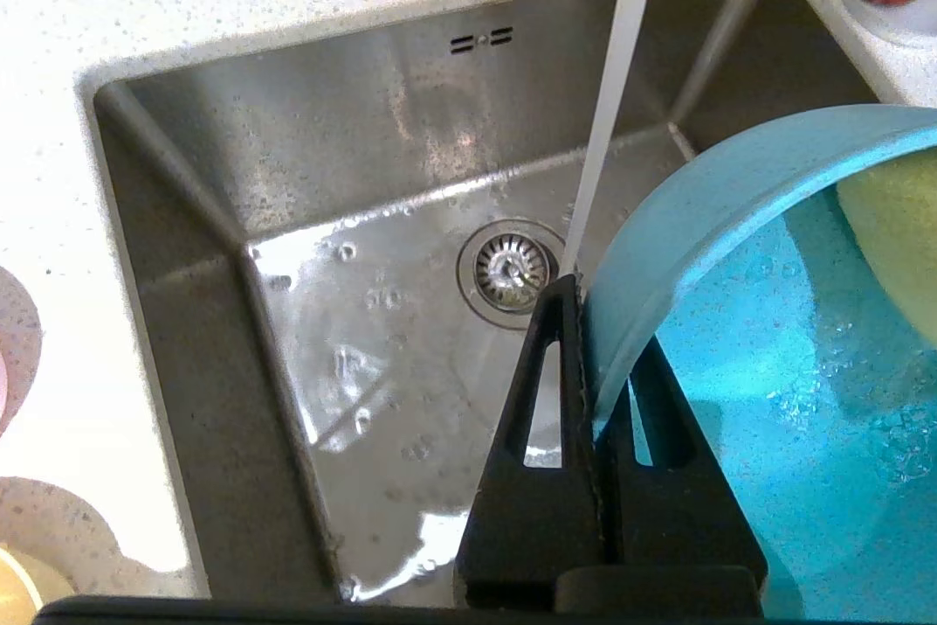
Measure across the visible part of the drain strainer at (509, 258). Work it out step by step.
True size: about 11.0 cm
Edge pixels: (479, 314), (530, 221)
Apparent size = sqrt((530 - 479)^2 + (314 - 221)^2) = 106 px
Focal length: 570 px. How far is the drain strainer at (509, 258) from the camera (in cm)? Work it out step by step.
Depth = focal length * true size / apparent size = 570 * 11.0 / 106 = 59.2 cm
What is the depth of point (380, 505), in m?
0.47
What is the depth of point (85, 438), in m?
0.26
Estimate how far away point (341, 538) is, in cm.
46.2
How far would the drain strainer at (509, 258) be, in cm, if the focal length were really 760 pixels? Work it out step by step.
Depth = focal length * true size / apparent size = 760 * 11.0 / 106 = 78.9 cm
